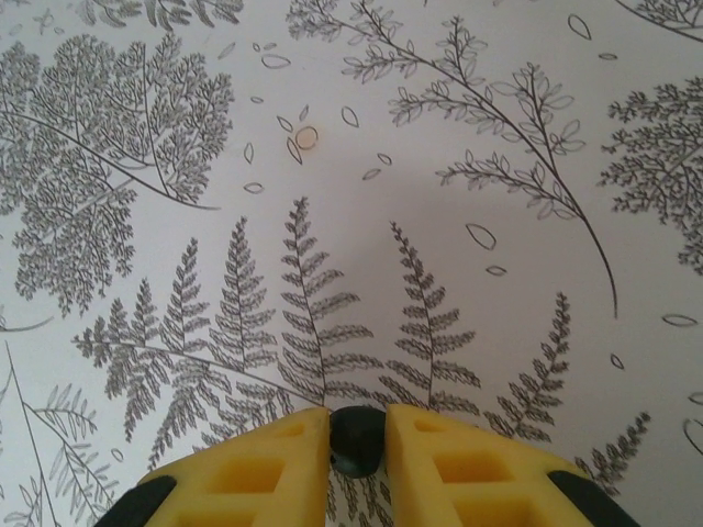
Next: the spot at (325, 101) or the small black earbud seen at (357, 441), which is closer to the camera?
the small black earbud seen at (357, 441)

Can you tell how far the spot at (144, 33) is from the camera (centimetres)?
16.3 centimetres

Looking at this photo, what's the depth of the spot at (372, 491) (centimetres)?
10.0 centimetres

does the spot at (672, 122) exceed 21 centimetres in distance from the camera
nope

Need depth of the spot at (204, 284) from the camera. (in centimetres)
12.8 centimetres

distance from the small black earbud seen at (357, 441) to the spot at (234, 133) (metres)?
0.100 metres

